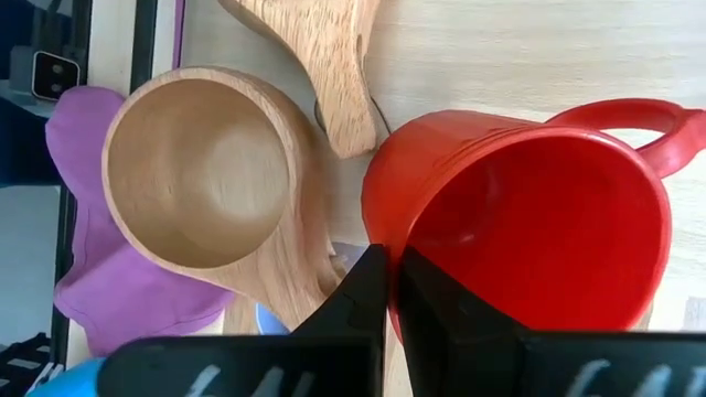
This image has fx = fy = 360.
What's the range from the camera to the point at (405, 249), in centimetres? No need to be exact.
The camera is 10 centimetres from the point at (405, 249).

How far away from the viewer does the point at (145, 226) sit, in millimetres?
Looks like 162 millimetres.

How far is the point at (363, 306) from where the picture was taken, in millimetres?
The point at (363, 306) sits about 67 millimetres away.

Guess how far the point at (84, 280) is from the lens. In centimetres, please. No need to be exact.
Somewhere near 36 centimetres.

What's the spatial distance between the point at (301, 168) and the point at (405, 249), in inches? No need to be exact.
approx 3 inches

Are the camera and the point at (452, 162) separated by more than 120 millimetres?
No.

